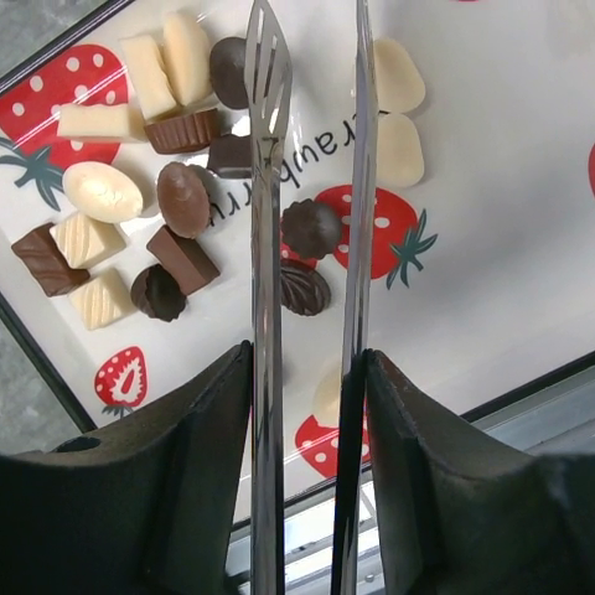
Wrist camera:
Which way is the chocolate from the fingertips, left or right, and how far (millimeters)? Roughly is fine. left by 65
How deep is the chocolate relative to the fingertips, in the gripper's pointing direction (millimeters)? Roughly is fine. 106
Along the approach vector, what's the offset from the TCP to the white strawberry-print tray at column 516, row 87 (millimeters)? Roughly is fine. 145
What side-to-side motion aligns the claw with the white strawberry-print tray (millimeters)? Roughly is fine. right by 94
